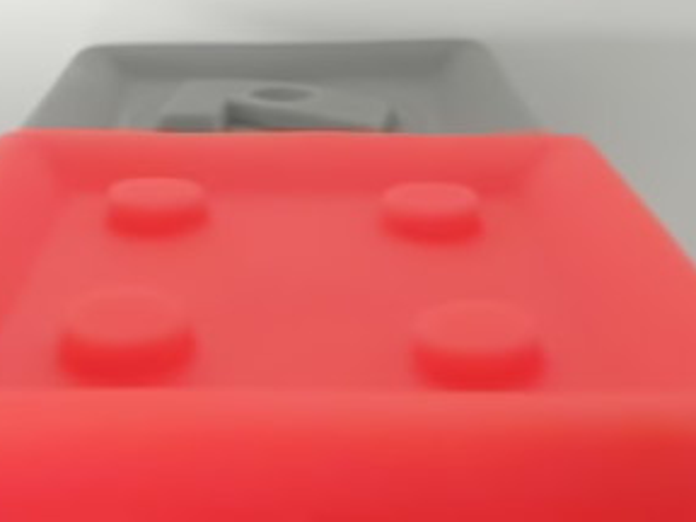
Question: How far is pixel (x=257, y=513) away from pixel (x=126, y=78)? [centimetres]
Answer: 9.9 centimetres.

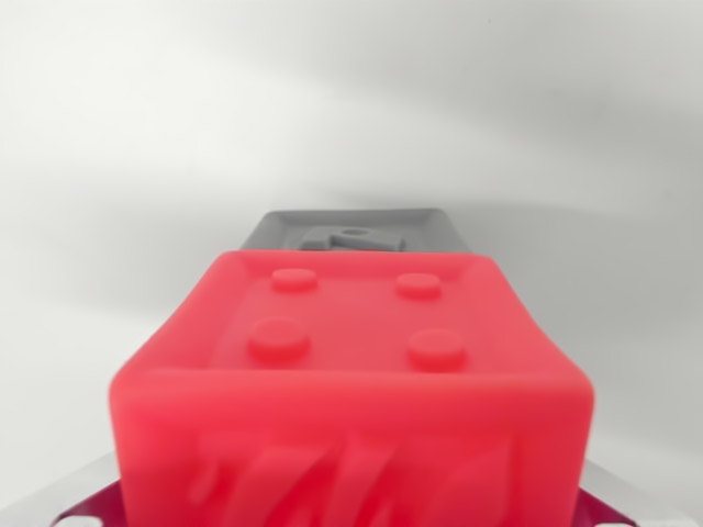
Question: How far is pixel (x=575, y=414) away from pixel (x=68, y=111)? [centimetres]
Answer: 15.7 centimetres.

